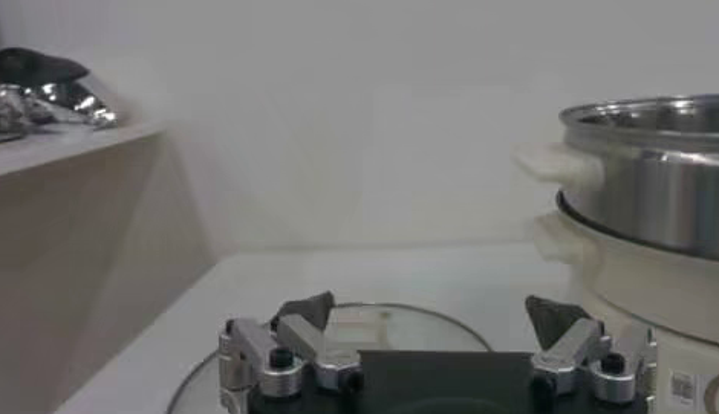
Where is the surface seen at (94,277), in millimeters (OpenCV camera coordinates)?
(-428, 113, 872)

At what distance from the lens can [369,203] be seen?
0.762 metres

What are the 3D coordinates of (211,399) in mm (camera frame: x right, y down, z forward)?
(-135, 179, 492)

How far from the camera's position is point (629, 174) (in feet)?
0.997

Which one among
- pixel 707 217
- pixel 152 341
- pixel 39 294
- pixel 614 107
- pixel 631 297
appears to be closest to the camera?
pixel 707 217

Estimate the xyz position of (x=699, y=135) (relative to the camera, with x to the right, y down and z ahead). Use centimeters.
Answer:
(19.3, -4.1, 26.5)

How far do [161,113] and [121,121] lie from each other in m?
0.060

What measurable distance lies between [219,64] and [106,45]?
0.171 meters

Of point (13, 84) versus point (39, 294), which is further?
point (39, 294)

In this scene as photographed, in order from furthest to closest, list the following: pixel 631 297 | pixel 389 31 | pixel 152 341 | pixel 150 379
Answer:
pixel 389 31 > pixel 152 341 > pixel 150 379 > pixel 631 297

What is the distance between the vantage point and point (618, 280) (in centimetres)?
33.0

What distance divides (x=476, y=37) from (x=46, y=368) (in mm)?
897

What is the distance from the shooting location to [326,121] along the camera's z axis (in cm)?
73.9

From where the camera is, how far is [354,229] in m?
0.777

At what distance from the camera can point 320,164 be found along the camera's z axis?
29.85 inches

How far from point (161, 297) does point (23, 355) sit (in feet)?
0.892

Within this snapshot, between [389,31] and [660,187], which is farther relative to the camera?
[389,31]

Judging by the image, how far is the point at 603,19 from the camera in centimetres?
63.4

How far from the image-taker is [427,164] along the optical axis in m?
0.730

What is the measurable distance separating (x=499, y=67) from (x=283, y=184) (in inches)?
14.10

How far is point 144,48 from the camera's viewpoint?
0.756m

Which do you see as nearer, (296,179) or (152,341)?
(152,341)

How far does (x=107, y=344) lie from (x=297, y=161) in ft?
1.528
